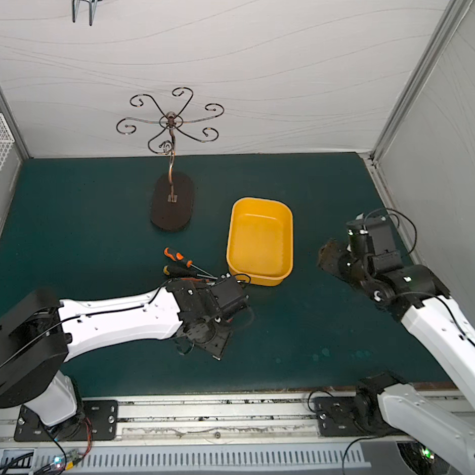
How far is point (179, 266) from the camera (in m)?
0.965
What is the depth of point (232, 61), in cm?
100.3
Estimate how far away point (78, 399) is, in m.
0.649
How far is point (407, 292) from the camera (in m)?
0.529
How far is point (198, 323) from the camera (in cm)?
57.1
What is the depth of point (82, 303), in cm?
48.6
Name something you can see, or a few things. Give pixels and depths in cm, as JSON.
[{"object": "white vent strip", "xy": [268, 457], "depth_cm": 71.6}, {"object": "copper scroll hook stand", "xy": [163, 142], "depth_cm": 79.6}]
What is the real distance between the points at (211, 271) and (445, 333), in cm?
55.0
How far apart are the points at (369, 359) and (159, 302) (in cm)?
57.1
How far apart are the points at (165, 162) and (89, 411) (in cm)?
58.3
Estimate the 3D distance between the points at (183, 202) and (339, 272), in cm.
50.3
